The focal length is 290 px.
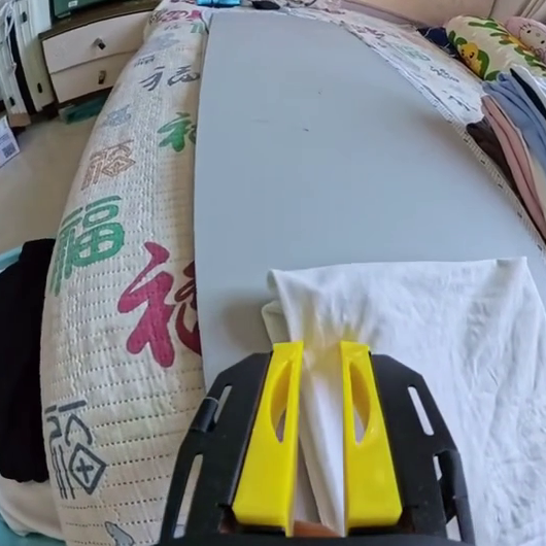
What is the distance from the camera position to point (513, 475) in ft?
0.512

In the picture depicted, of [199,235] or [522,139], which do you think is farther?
[522,139]

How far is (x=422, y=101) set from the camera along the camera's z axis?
0.570 meters

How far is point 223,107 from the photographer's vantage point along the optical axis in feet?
1.338

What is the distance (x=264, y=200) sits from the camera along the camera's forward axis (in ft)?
0.993

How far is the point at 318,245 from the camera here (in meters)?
0.278

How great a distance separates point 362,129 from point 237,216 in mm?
277

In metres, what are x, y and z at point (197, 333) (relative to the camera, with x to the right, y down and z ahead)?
(-0.063, 0.047, 0.232)

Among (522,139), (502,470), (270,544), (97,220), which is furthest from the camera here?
(522,139)

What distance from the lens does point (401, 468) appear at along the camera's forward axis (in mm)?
56

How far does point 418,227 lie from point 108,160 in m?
0.417

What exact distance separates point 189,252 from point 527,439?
0.384 m

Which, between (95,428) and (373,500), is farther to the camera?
(95,428)

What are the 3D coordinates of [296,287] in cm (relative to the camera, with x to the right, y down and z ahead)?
(1.7, 1.1, 21.5)

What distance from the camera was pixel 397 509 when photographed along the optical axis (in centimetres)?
4.6

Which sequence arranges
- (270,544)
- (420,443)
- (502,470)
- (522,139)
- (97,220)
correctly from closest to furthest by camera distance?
(270,544), (420,443), (502,470), (97,220), (522,139)

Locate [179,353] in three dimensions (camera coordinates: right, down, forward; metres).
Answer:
(-0.076, 0.061, 0.221)

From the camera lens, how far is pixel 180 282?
0.845 ft

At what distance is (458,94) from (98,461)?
3.806ft

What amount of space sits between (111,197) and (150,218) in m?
0.074

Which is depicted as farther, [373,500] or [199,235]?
[199,235]

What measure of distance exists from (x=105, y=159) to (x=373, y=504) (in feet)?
1.543

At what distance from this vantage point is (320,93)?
1.572ft
